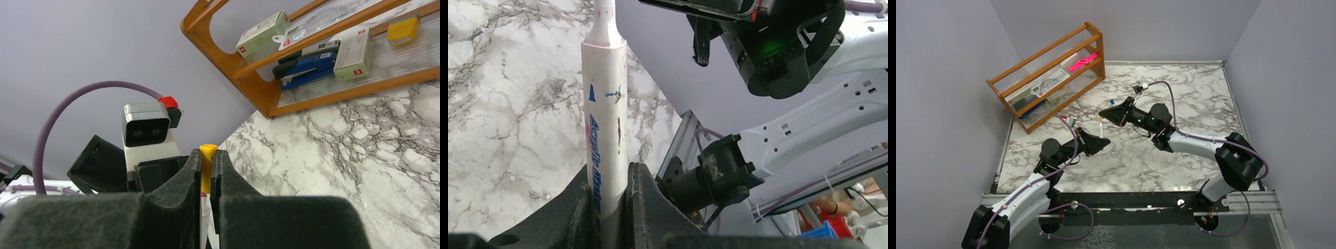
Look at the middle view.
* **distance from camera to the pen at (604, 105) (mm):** 96
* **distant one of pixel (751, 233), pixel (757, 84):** pixel (751, 233)
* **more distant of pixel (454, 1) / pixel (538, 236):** pixel (454, 1)
